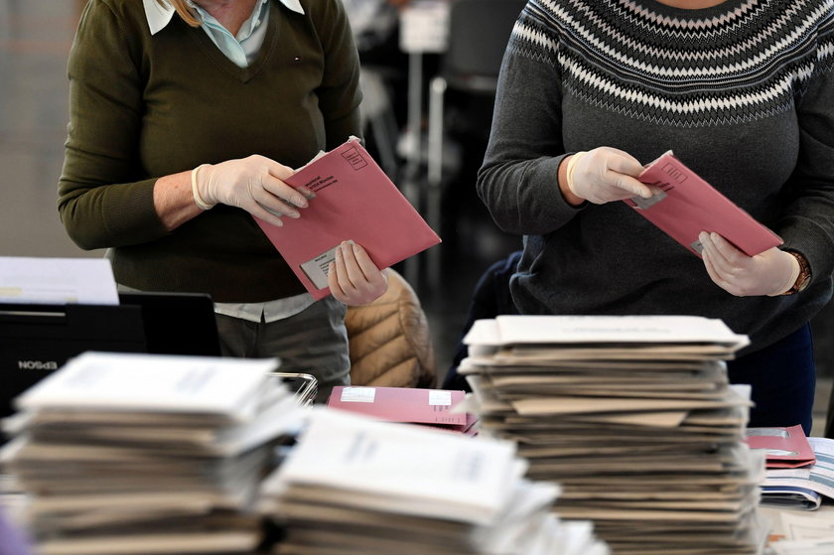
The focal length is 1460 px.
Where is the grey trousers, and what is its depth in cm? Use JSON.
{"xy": [296, 343], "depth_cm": 223.2}
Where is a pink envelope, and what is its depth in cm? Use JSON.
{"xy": [347, 217], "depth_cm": 202.4}
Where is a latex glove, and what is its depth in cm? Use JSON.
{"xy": [249, 188], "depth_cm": 199.5}
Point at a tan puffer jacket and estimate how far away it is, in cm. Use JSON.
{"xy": [391, 340], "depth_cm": 243.9}
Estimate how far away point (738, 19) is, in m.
2.125
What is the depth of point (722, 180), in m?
2.105
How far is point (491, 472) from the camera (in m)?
1.435
